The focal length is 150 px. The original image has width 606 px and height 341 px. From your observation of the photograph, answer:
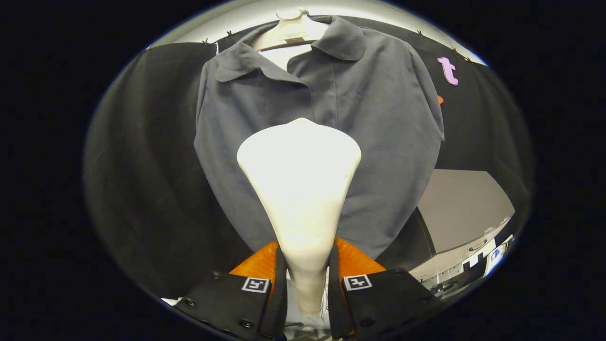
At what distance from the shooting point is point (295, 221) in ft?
0.35

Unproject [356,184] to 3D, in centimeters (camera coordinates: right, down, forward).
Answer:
(7.7, 1.5, 23.4)

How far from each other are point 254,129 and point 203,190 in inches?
29.62

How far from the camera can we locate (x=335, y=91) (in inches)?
6.49

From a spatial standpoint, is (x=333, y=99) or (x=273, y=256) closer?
(x=273, y=256)

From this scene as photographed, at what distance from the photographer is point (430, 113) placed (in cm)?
14.8

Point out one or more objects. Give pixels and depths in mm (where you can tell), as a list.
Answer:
- pale mannequin form (289, 28)
- white plastic garment steamer (300, 189): 106 mm

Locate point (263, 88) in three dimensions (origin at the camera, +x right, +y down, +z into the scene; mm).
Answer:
(-60, -139, 175)

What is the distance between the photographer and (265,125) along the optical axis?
20.4 cm

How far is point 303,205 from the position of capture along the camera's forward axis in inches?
4.20

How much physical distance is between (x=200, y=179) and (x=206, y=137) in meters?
0.66

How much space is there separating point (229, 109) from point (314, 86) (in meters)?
0.13

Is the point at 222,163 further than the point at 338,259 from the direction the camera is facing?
Yes

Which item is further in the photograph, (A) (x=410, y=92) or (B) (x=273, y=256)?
(A) (x=410, y=92)

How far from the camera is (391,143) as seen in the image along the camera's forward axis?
0.19 metres

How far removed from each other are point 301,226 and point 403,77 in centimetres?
23.8

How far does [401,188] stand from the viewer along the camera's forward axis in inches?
8.60

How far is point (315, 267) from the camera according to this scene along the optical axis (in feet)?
0.34
